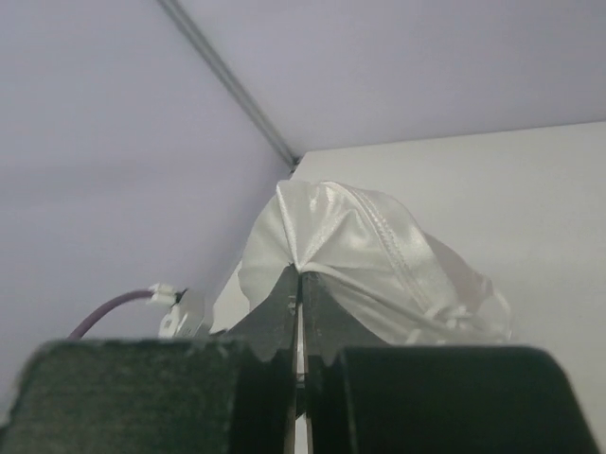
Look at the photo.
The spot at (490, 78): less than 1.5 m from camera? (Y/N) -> Y.
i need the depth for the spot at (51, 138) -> 0.641 m.
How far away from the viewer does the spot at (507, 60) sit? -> 0.572 m.
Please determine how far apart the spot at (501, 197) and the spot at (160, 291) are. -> 0.540 m.
